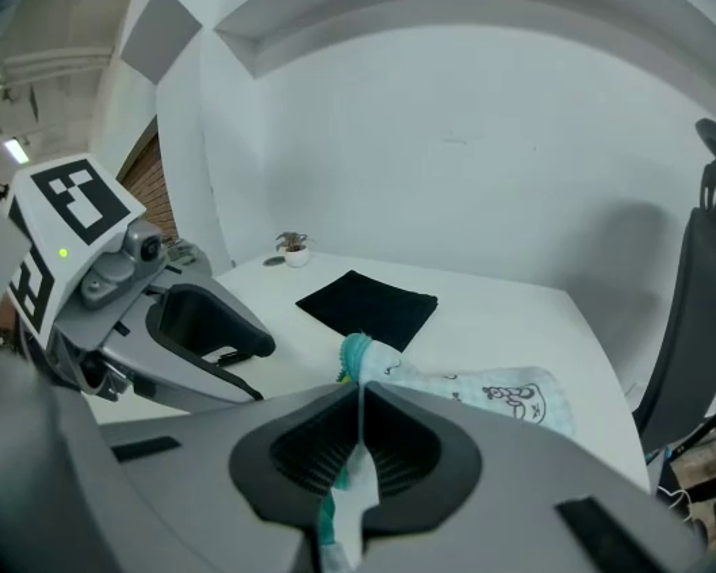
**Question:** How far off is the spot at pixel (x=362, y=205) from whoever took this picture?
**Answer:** 520 millimetres.

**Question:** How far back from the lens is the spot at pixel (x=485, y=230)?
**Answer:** 422 millimetres.

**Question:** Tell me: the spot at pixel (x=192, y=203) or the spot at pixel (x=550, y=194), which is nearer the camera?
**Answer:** The spot at pixel (x=550, y=194).

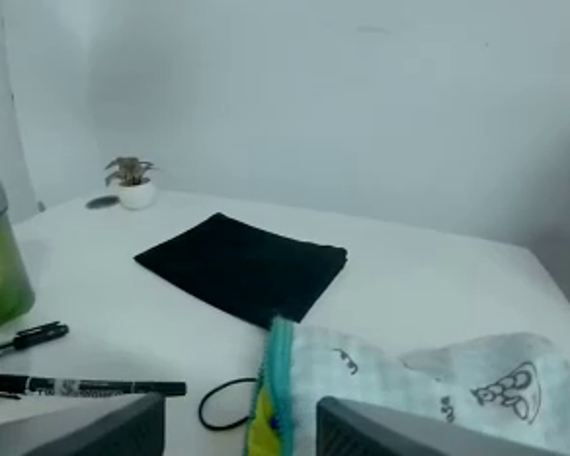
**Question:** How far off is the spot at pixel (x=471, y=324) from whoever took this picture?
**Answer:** 247 millimetres.

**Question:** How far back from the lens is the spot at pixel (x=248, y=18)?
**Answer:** 442 millimetres.

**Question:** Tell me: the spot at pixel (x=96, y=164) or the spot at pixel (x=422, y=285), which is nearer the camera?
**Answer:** The spot at pixel (x=422, y=285).

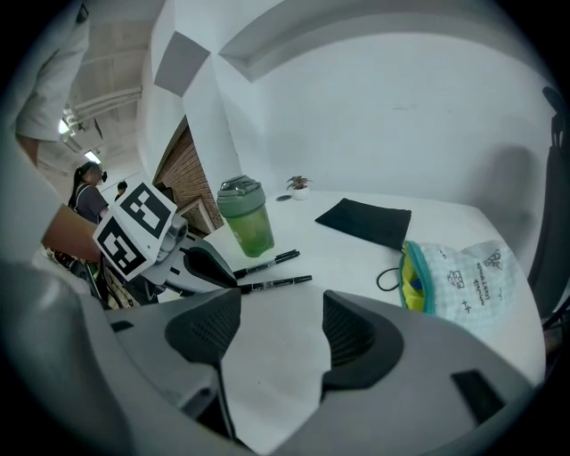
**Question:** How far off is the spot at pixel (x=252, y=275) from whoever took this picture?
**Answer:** 225 millimetres.

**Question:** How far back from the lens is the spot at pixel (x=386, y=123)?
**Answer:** 317 millimetres.

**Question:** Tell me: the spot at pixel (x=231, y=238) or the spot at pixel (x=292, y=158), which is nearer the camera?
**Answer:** The spot at pixel (x=231, y=238).

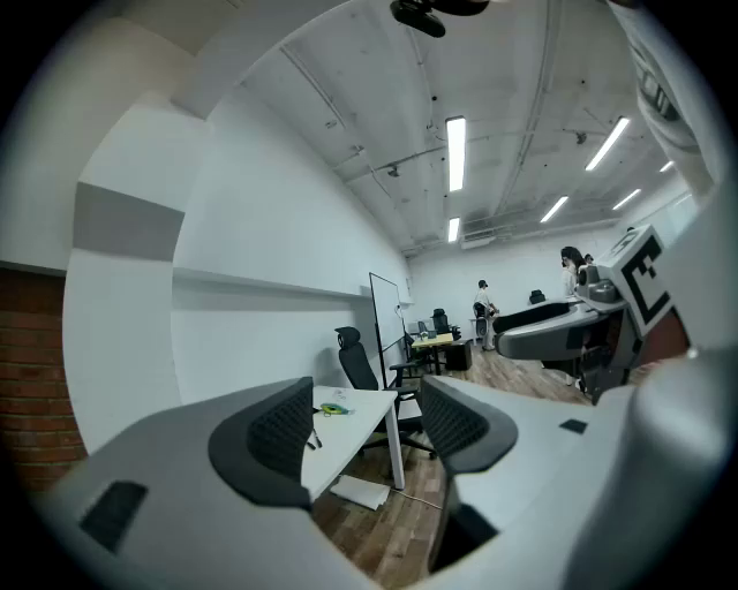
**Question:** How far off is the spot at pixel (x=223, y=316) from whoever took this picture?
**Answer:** 754 millimetres.

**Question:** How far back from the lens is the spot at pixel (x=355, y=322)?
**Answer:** 2063 millimetres.

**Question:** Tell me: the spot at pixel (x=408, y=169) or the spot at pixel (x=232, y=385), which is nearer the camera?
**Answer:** The spot at pixel (x=232, y=385).

